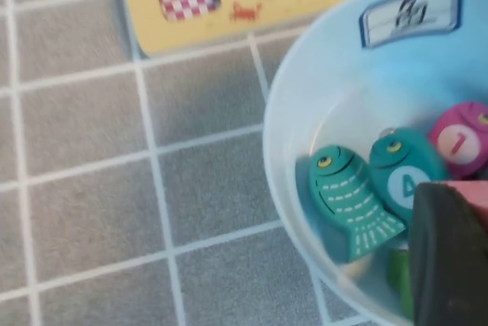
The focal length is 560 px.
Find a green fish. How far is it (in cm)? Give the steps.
Pixel: (346, 199)
Opposite edges: (320, 150), (378, 246)
Size in the image = √((378 − 320)² + (246 − 150)²) = 112 px
True size ≈ 3.8 cm
Depth = focal length × true size / size in the image = 560 × 3.8 / 112 = 19.0 cm
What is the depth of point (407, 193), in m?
0.190
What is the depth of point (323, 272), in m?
0.154
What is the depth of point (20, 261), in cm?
20.0
